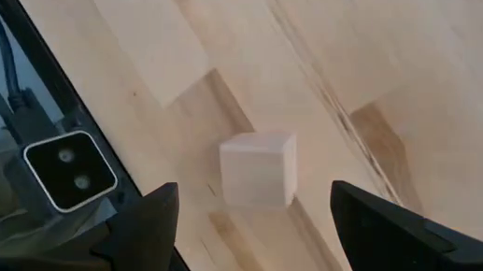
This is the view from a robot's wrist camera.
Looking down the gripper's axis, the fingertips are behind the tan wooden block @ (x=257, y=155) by three centimetres.
